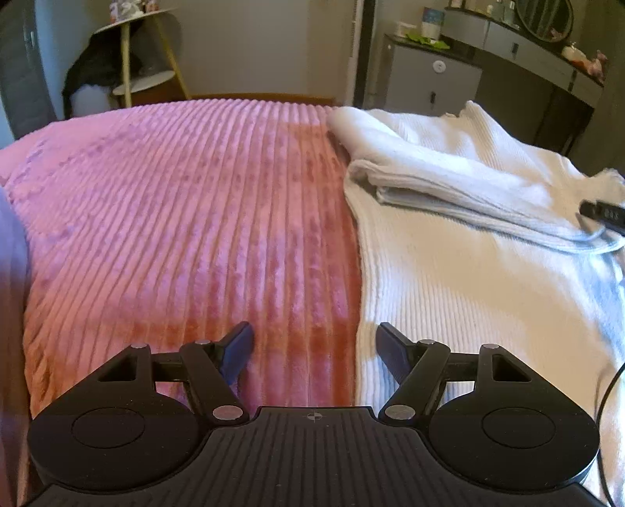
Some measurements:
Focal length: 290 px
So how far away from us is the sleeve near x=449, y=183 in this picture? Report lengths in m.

The camera is 0.210 metres from the sleeve near x=449, y=183.

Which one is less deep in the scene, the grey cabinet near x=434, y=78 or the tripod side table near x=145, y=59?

Looks like the grey cabinet.

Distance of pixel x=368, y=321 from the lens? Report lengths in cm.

Approximately 15.7 centimetres.

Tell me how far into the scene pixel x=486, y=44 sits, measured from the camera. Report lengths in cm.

It's 81.0 centimetres away.

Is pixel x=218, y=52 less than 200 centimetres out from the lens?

yes

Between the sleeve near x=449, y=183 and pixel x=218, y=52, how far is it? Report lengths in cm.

Roughly 173.9 centimetres.

